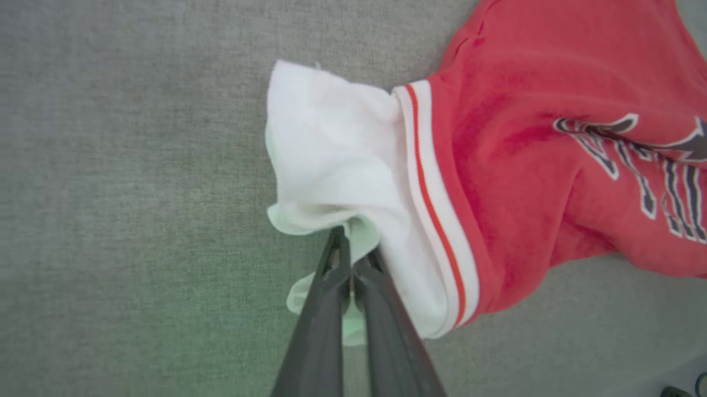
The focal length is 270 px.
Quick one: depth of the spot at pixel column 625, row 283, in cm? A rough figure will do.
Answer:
16 cm
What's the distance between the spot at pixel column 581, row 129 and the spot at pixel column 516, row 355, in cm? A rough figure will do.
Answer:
13 cm
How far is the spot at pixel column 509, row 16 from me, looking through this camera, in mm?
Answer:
136 mm
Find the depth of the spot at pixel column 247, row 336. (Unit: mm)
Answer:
111 mm
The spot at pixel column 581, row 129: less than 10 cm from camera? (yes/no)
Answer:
no
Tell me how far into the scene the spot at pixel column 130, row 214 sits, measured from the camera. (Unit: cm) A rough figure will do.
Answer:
10 cm
